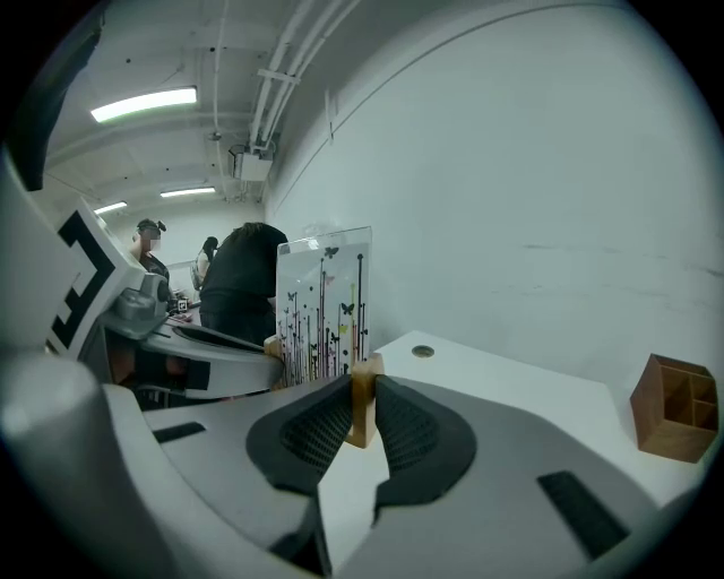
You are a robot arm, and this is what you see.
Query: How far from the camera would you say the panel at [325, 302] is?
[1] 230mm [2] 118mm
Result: 2
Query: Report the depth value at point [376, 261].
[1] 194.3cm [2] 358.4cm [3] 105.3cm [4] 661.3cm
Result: 3
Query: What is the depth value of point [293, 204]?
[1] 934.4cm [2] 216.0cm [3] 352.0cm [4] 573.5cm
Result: 2
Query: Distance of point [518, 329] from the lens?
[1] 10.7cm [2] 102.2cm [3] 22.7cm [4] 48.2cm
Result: 4
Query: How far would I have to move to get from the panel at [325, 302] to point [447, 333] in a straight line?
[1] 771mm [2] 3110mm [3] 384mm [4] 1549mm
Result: 1
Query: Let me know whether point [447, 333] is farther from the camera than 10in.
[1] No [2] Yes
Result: 2
